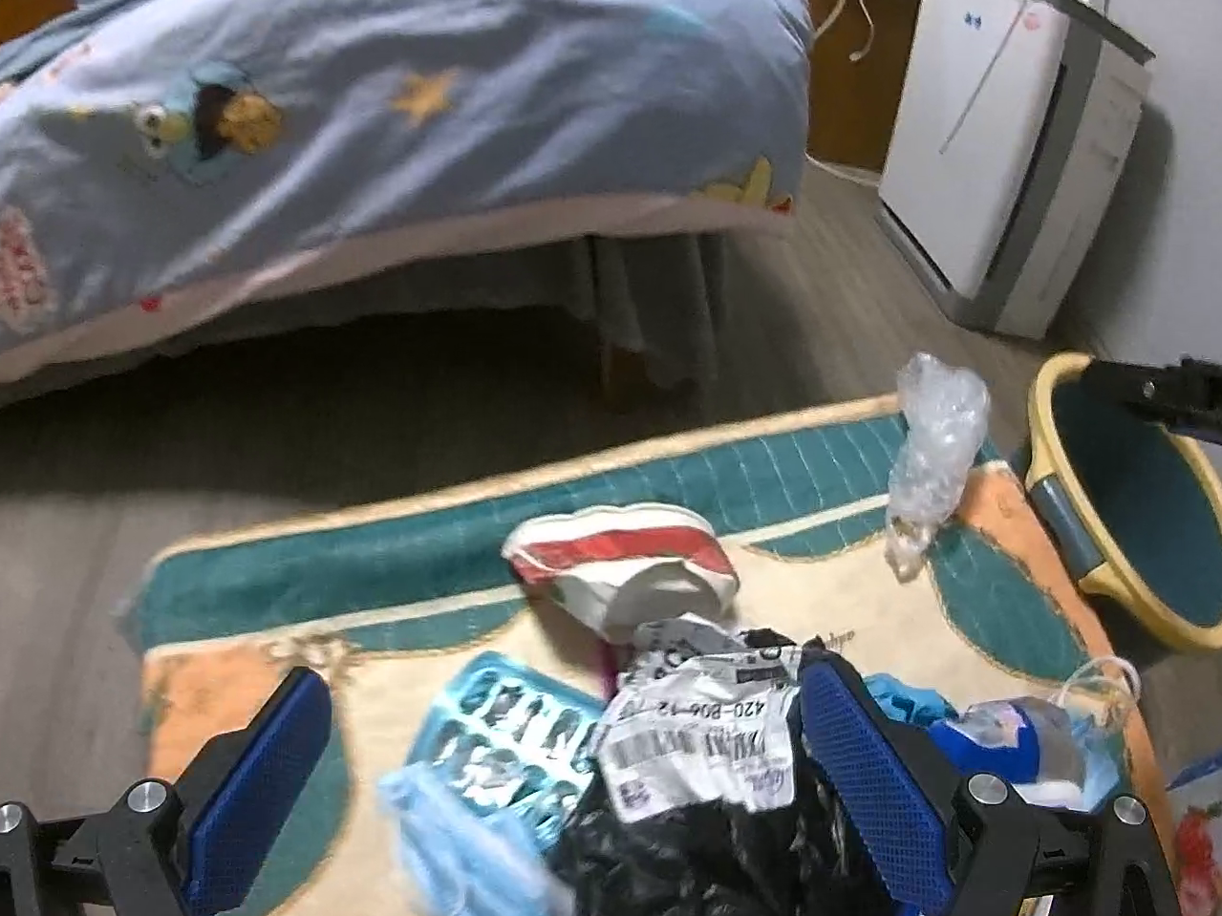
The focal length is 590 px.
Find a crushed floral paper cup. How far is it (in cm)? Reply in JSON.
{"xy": [629, 565], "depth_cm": 20.4}
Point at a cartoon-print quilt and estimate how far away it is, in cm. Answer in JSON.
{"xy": [385, 87], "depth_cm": 33.2}
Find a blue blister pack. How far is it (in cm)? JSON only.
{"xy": [507, 734], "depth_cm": 22.0}
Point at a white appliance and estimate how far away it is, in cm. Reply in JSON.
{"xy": [1027, 181], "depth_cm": 54.5}
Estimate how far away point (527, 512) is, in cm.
27.9
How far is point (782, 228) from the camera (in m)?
0.362
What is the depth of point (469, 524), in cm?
27.5
